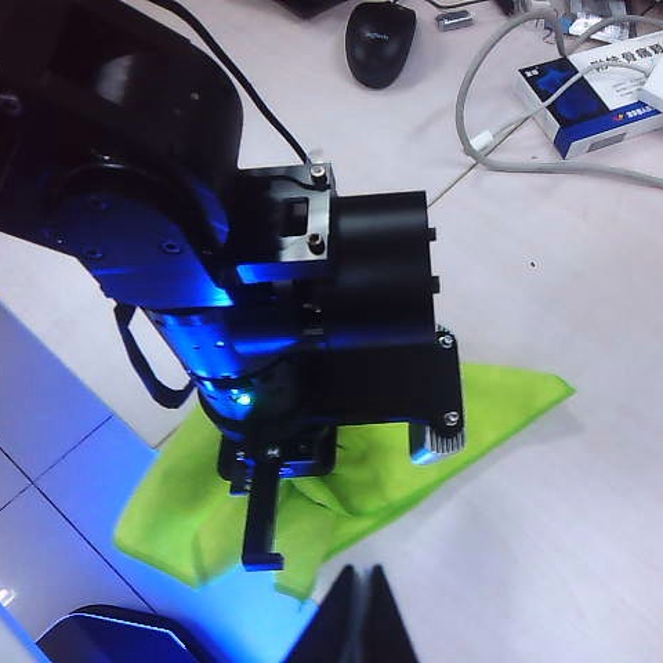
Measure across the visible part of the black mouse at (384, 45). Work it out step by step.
Physical span ≈ 5.9 cm
Edge pixels: (345, 34), (408, 52)
Span in pixels = √((408 − 345)² + (52 − 34)²) = 66 px
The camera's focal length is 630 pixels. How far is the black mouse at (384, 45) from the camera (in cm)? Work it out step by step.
Distance = focal length × physical span ÷ span in pixels = 630 × 5.9 ÷ 66 = 56.3 cm
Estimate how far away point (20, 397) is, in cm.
118.9
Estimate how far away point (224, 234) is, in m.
0.193
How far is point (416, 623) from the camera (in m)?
0.370
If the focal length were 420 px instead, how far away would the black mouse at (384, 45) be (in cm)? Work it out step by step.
Distance = focal length × physical span ÷ span in pixels = 420 × 5.9 ÷ 66 = 37.5 cm
